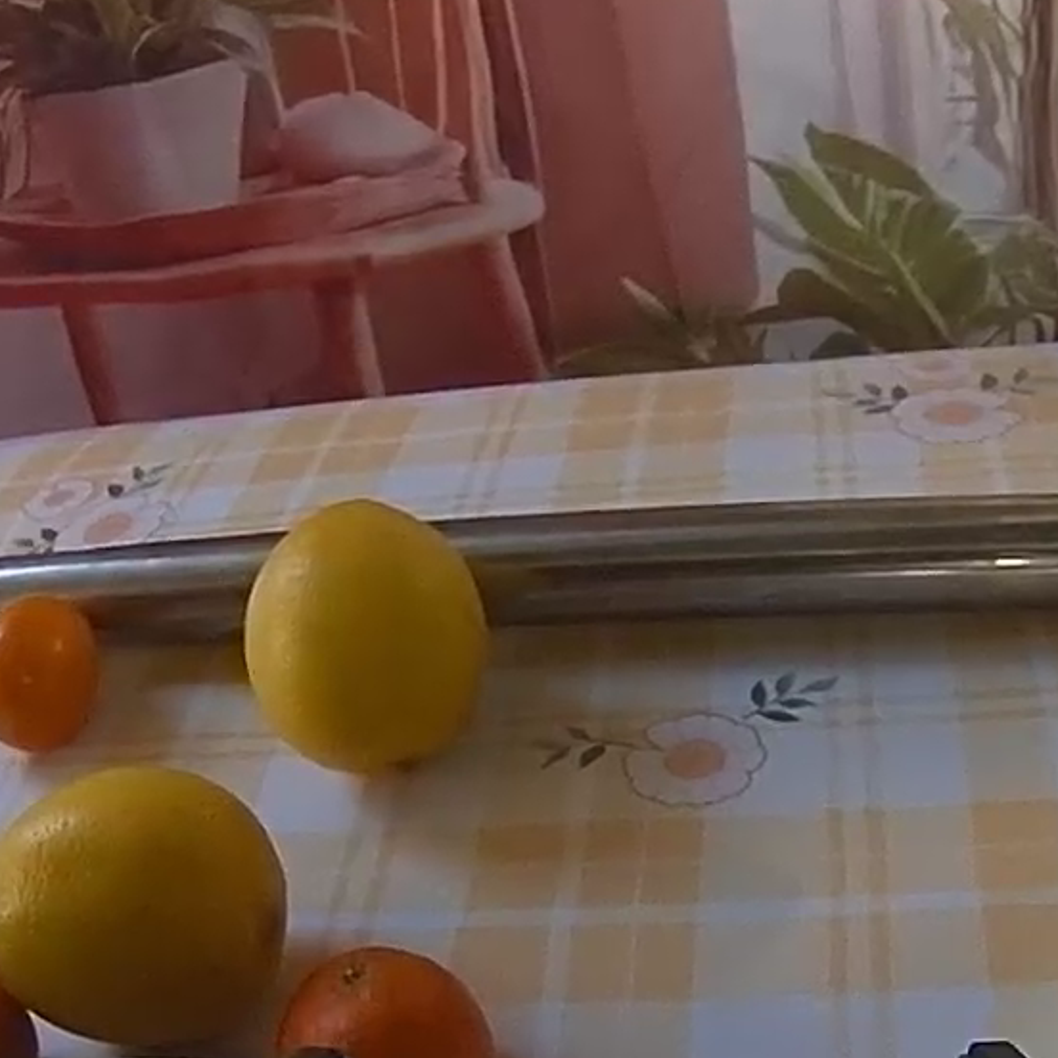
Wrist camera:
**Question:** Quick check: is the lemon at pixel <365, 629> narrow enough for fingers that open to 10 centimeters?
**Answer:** yep

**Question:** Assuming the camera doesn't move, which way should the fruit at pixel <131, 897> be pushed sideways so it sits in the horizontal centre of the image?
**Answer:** right

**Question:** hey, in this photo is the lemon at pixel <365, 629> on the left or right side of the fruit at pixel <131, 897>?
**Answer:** right

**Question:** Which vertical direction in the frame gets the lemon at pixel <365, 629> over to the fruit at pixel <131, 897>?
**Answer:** down

